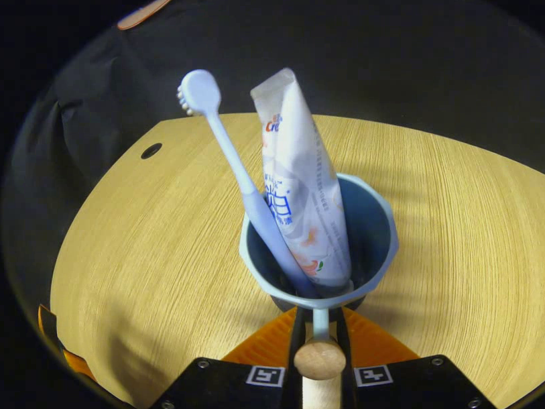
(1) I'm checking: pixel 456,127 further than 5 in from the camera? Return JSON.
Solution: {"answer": true}
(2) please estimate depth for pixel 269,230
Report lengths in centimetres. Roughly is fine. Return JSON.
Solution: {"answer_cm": 10}
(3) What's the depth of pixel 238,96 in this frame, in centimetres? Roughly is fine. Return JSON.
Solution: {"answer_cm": 38}
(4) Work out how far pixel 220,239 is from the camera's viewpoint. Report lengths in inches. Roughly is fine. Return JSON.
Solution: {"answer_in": 10}
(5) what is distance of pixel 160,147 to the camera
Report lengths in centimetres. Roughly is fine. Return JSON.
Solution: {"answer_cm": 43}
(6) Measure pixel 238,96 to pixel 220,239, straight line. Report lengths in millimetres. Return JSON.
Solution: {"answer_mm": 315}
